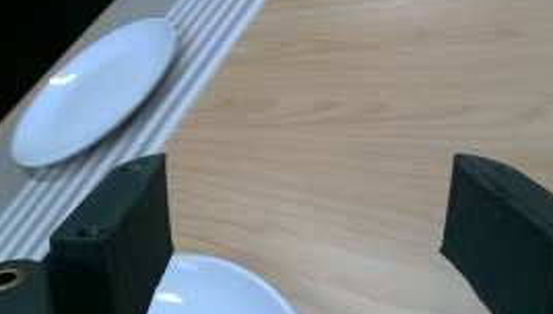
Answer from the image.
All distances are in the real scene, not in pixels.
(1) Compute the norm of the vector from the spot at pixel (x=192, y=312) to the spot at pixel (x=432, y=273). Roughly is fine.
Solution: around 115 mm
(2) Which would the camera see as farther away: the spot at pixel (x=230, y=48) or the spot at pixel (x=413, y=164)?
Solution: the spot at pixel (x=230, y=48)
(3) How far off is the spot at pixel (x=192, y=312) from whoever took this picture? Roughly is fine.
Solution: around 219 mm
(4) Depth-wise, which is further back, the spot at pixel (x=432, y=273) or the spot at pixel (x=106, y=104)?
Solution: the spot at pixel (x=106, y=104)
